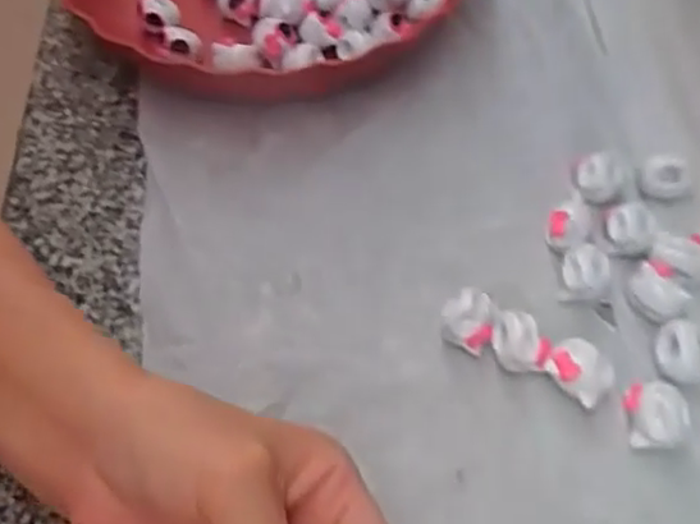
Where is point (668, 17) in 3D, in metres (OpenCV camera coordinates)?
(0.181, -0.140, 0.460)

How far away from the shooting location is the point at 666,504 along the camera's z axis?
0.325 metres

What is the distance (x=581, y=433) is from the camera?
0.338 meters

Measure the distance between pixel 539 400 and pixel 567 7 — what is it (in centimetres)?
24.7

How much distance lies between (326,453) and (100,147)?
0.238 metres

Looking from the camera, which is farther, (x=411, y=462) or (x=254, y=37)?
(x=254, y=37)

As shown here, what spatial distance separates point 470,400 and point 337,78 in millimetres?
169

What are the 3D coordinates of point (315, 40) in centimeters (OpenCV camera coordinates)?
(-1.9, -12.3, 44.0)

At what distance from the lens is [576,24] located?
46.7 cm

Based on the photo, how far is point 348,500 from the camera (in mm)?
255

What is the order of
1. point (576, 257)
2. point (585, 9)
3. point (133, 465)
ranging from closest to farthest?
1. point (133, 465)
2. point (576, 257)
3. point (585, 9)

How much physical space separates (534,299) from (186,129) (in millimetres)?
204

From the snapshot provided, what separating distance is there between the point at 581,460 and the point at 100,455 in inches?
7.46

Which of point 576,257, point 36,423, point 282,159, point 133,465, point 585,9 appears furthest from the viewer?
point 585,9

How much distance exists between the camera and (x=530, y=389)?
0.348 metres

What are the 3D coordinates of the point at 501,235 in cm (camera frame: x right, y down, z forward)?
(7.3, -1.3, 39.8)

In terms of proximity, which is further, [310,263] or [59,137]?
[59,137]

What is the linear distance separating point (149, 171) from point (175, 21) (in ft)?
0.318

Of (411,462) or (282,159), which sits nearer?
(411,462)

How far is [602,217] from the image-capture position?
1.287ft

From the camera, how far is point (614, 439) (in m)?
0.336

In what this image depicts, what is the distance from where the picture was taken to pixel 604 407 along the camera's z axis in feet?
1.113

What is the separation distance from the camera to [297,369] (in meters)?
0.352
